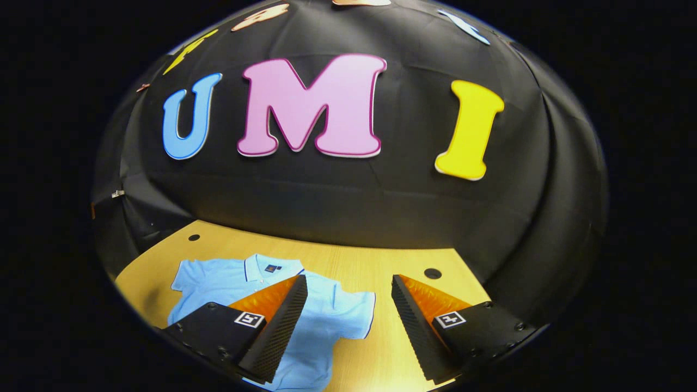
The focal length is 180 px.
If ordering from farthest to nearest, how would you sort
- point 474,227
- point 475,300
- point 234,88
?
point 474,227
point 234,88
point 475,300

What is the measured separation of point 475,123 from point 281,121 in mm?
499

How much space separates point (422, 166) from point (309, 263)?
0.42 m

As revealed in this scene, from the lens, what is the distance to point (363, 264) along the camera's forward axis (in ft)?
1.48

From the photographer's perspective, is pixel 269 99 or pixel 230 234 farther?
pixel 230 234

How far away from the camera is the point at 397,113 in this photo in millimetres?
348

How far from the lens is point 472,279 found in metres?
0.35

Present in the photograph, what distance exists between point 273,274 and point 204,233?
417 millimetres

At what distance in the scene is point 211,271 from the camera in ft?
1.06

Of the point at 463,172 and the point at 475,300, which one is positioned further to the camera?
the point at 463,172

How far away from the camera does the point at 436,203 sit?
45.0cm

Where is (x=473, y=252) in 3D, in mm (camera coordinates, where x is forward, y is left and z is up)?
(519, -475, -226)

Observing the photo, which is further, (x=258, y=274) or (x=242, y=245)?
(x=242, y=245)

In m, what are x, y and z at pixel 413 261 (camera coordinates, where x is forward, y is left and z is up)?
(0.460, -0.188, -0.204)

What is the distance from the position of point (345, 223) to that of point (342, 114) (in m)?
0.34

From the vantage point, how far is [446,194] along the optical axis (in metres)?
0.43

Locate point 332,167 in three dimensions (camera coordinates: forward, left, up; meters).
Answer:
(0.421, 0.041, 0.091)

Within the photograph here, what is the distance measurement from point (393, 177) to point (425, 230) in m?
0.22

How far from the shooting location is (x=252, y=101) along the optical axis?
33.1 cm

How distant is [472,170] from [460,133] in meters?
0.12

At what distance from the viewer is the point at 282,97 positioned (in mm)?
333

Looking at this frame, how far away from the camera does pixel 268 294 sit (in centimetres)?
10.0

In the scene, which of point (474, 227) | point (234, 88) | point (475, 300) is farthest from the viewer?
point (474, 227)
